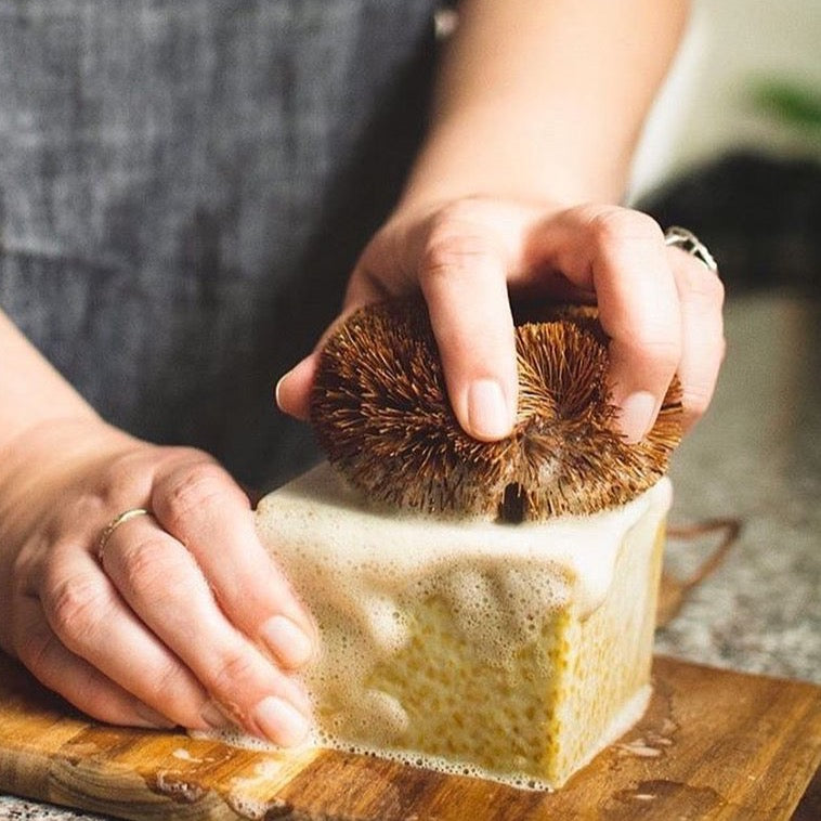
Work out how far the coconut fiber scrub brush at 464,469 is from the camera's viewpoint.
The camera is 54.2 centimetres from the coconut fiber scrub brush at 464,469.
